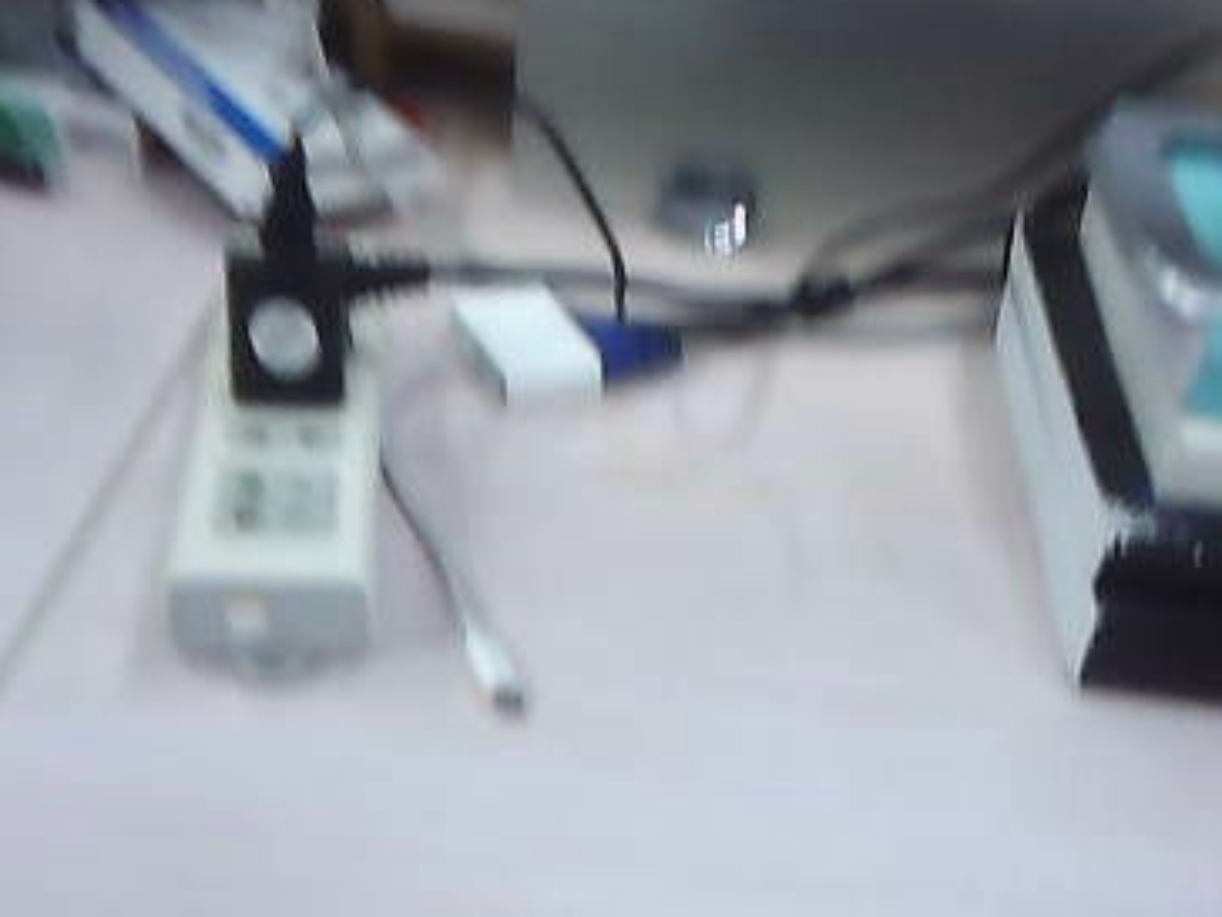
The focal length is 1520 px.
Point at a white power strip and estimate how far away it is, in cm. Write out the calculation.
Pixel: (280, 505)
Endpoints: (182, 484), (376, 499)
Size in pixels = sqrt((376 - 182)^2 + (499 - 484)^2) = 195 px
Real size ≈ 5.6 cm
Distance = focal length * real size / size in pixels = 1520 * 5.6 / 195 = 43.7 cm
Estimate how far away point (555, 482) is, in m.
0.524
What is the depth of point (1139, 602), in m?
0.455
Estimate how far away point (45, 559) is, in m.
0.465
